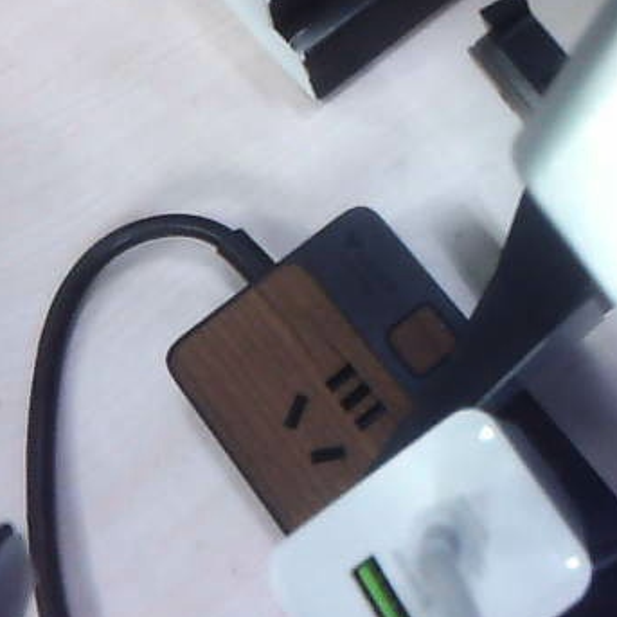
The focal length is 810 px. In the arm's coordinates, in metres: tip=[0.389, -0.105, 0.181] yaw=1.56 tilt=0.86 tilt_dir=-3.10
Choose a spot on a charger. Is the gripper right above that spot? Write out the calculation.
Charger: at (436, 542)
Where the gripper would land: (375, 530)
Offset right in the image ≈ 0.011 m
Offset up in the image ≈ -0.001 m
Image right, in the arm's axes = (cos(yaw), sin(yaw)) = (cos(1.56), sin(1.56)) = (0.011, 1.000)
Image up, in the arm's axes = (-sin(yaw), cos(yaw)) = (-1.000, 0.011)
Move = offset right * image right + offset up * image up = 0.011 * (0.011, 1.000) + (-0.001) * (-1.000, 0.011) = (0.001, 0.011) m
Target = tip + move = (0.389, -0.105) + (0.001, 0.011) = (0.390, -0.094) m
Length of the move = sqrt(0.001^2 + 0.011^2) = 0.011 m
Lined up (within 0.02 m)? 0.011 < 0.02, so yes
